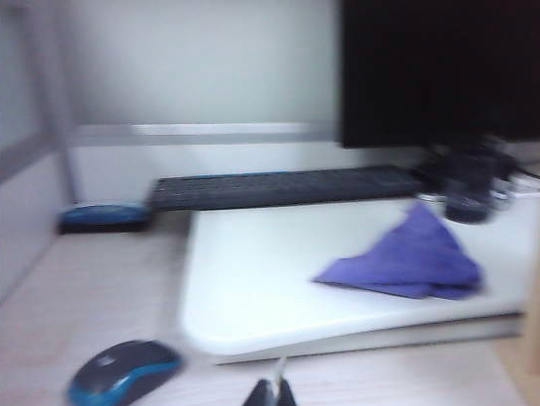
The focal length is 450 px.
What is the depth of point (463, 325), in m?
0.463
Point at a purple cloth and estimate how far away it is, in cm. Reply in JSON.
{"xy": [416, 260], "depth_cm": 46.3}
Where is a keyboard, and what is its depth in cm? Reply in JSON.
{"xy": [256, 189], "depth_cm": 72.0}
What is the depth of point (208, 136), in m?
0.792
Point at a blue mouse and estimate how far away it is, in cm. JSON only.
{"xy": [131, 367], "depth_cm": 37.8}
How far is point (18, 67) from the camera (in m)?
0.615
